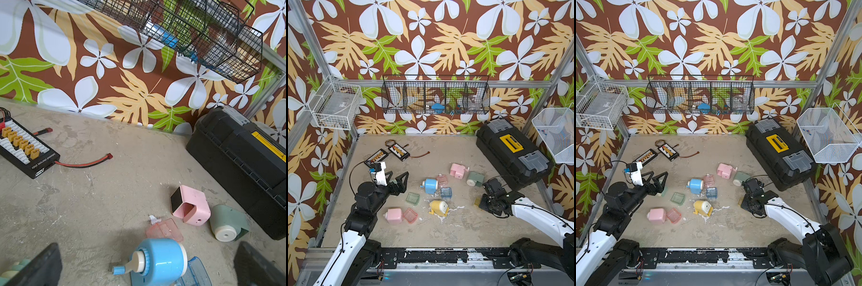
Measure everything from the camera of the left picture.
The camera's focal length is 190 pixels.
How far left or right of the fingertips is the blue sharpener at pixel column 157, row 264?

right by 1.0 cm

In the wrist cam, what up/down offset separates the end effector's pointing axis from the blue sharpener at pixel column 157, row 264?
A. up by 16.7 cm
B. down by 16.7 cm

B

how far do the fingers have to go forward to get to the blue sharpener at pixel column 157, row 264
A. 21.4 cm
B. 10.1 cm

B

